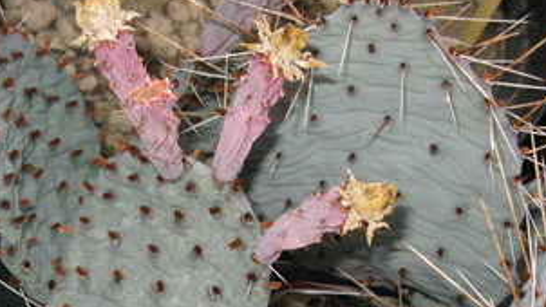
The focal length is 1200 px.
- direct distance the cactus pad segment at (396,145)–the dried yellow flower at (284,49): 10.1cm
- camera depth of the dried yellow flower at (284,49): 38.7cm
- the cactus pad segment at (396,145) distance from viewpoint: 47.1cm
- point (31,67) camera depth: 50.5cm
